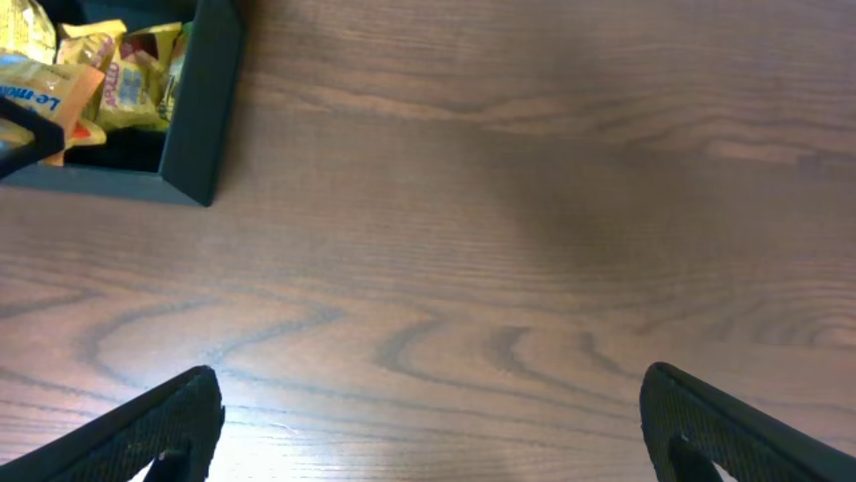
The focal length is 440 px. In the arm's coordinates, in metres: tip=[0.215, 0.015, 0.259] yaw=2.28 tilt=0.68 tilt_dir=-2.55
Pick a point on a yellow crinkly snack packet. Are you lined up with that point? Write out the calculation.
Yellow crinkly snack packet: at (135, 78)
Spot straight below the gripper: (394, 361)
Gap right in the image ~ -0.217 m
Gap up in the image ~ 0.220 m
Image right, in the arm's axes = (cos(yaw), sin(yaw)) = (cos(2.28), sin(2.28)) = (-0.651, 0.759)
Image up, in the arm's axes = (-sin(yaw), cos(yaw)) = (-0.759, -0.651)
Move = gap right * image right + gap up * image up = -0.217 * (-0.651, 0.759) + 0.220 * (-0.759, -0.651) = (-0.026, -0.308) m
Goal = tip + move = (0.215, 0.015) + (-0.026, -0.308) = (0.189, -0.293) m
Length of the move = sqrt((-0.026)**2 + (-0.308)**2) = 0.309 m
Lined up (within 0.02 m)? 0.309 >= 0.02, so no
